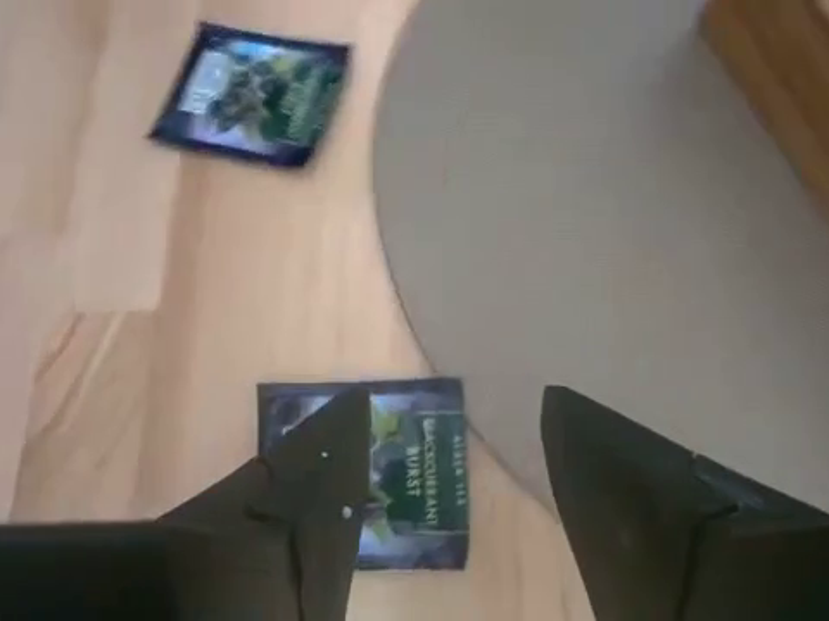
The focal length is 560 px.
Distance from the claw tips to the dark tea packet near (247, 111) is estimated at 19.3 centimeters.
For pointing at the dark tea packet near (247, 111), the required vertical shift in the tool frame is up.
